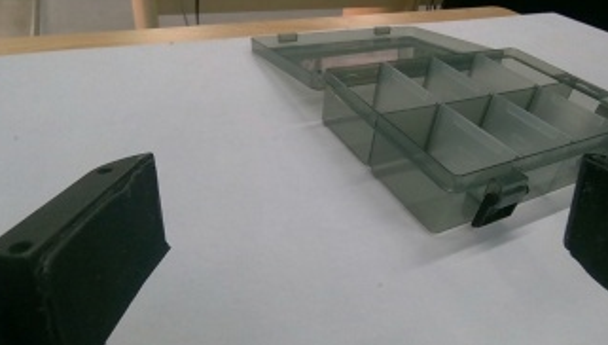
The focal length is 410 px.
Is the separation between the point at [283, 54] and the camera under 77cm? yes
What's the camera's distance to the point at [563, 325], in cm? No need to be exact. 18
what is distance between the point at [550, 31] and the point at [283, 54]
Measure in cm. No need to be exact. 40
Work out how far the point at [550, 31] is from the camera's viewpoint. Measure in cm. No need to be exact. 55
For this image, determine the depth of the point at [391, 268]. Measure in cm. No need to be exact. 20
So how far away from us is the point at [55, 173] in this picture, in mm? 234
